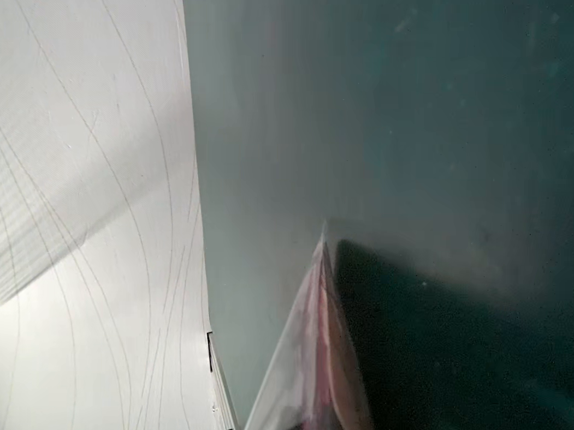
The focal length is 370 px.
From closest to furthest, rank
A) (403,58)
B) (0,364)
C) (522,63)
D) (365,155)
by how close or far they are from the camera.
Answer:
1. (522,63)
2. (403,58)
3. (365,155)
4. (0,364)

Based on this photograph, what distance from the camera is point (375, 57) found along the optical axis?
0.354ft

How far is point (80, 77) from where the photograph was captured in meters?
0.514

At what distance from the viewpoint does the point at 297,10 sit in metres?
0.156

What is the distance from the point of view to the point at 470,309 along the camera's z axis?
83 millimetres

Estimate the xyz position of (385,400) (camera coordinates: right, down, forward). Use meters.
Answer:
(0.033, 0.057, 0.119)

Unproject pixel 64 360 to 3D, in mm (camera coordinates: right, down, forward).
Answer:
(-362, 223, 604)

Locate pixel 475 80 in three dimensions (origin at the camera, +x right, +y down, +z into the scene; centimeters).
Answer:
(4.0, -2.6, 7.6)

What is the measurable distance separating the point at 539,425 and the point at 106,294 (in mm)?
634

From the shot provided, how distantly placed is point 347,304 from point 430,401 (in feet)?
0.151

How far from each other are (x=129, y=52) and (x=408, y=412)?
1.824 feet

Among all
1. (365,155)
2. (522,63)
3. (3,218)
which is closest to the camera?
(522,63)

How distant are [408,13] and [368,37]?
0.73 inches

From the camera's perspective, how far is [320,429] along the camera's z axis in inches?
3.25

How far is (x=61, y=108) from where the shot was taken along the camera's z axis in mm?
518

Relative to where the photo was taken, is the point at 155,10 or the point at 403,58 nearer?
the point at 403,58

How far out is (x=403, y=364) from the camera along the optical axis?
0.355 ft

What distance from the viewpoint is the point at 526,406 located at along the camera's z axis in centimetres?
7.1

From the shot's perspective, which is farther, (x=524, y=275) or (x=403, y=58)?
(x=403, y=58)

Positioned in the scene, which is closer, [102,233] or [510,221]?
[510,221]

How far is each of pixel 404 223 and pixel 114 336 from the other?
63.5cm

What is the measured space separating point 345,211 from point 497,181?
0.063 meters

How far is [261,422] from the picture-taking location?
0.093 meters
